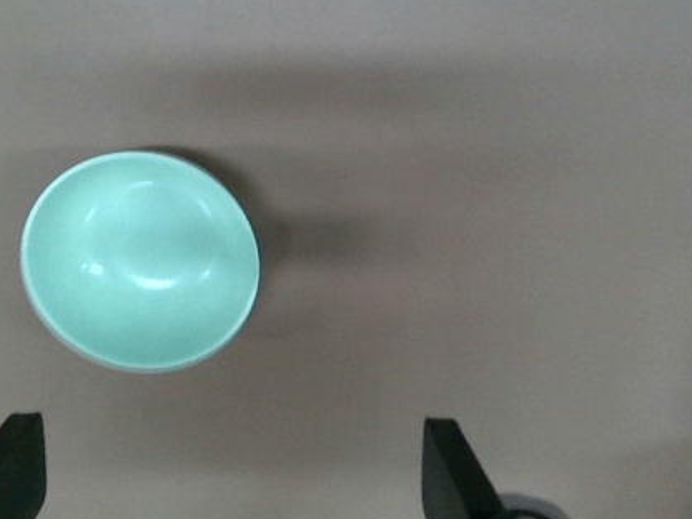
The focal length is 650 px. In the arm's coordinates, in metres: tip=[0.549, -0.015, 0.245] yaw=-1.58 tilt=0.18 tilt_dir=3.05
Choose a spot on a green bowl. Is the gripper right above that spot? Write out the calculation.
Green bowl: pixel (138, 253)
Where the gripper would land: (266, 174)
Gap right in the image ≈ -0.082 m
Gap up in the image ≈ -0.050 m
Image right, in the arm's axes = (cos(yaw), sin(yaw)) = (cos(-1.58), sin(-1.58)) = (-0.009, -1.000)
Image up, in the arm's axes = (-sin(yaw), cos(yaw)) = (1.000, -0.009)
Move = gap right × image right + gap up × image up = -0.082 × (-0.009, -1.000) + (-0.050) × (1.000, -0.009) = (-0.049, 0.082) m
New position = tip + move = (0.549, -0.015) + (-0.049, 0.082) = (0.500, 0.067) m
Length of the move = √((-0.049)² + 0.082²) = 0.096 m
Lined up (within 0.02 m)? 0.096 ≥ 0.02, so no
